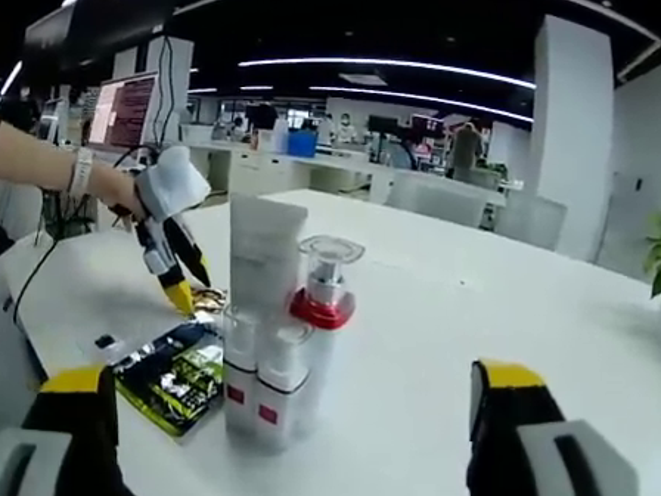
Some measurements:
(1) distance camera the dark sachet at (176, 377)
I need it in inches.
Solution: 10.0 in
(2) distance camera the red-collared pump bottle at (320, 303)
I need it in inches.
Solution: 7.7 in
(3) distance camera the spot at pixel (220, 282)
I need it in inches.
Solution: 18.0 in
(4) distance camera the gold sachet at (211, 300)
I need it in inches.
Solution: 16.0 in
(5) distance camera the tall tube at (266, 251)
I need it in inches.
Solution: 7.9 in
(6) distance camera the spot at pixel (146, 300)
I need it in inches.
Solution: 14.4 in
